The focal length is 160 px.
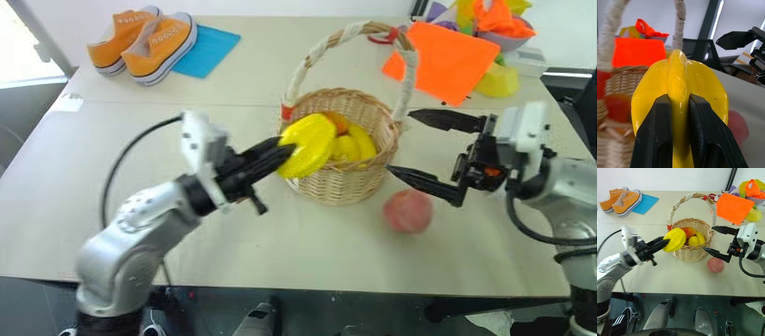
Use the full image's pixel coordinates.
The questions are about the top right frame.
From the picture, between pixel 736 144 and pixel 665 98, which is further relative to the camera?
pixel 665 98

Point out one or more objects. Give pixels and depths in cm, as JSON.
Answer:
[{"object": "star fruit", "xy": [696, 88], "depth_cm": 12.1}]

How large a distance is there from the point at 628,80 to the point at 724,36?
0.190 metres

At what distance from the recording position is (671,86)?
9.2 cm

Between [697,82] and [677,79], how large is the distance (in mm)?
38

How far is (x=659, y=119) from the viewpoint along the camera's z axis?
67 mm

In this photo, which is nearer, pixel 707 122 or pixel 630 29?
pixel 707 122

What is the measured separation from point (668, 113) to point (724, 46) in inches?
7.65

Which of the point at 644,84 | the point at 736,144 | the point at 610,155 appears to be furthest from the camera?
the point at 610,155

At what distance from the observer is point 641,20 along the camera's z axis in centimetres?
68.9

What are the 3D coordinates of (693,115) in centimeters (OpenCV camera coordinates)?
(0.6, 1.6, 7.8)

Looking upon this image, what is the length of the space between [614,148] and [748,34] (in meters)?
0.239

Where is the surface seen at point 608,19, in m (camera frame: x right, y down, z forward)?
(-0.062, -0.055, 0.127)

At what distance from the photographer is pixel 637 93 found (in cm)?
11.9

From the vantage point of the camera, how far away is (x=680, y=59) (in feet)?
0.379

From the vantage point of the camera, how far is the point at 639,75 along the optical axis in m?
0.311

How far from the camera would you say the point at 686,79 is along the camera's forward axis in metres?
0.096

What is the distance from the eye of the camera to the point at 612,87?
278 millimetres
